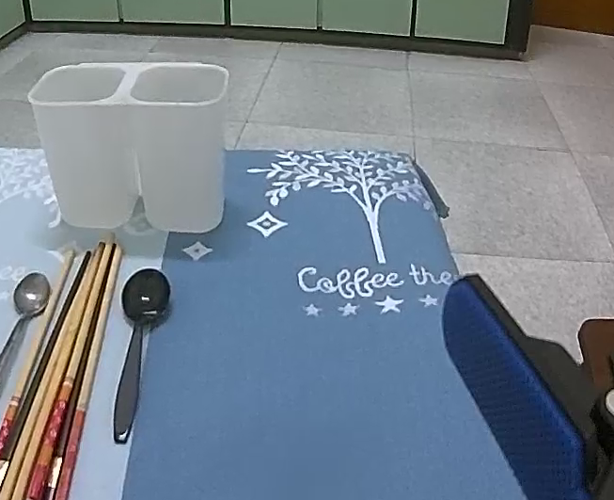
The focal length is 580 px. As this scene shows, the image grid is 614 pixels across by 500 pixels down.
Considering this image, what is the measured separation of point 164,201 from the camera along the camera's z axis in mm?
450

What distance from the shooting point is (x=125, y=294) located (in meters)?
0.40

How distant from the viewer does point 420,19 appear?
203.4 cm

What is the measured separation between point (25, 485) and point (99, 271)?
0.18 meters

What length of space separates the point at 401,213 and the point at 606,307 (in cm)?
85.9

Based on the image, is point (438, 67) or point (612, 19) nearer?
point (438, 67)

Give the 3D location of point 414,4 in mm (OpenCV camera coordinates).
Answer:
(426, -890, 1995)

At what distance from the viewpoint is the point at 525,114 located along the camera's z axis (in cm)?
175.5

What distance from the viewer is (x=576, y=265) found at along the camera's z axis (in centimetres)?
122.8

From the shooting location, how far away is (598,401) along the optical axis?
0.260ft

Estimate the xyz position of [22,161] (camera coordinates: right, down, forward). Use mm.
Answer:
(-288, -82, 529)

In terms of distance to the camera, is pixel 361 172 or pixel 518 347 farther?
pixel 361 172

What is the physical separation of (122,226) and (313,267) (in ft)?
0.54

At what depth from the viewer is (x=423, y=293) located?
1.405 feet

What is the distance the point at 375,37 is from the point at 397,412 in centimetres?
198.3

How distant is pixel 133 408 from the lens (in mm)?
335

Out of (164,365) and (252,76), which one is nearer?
(164,365)
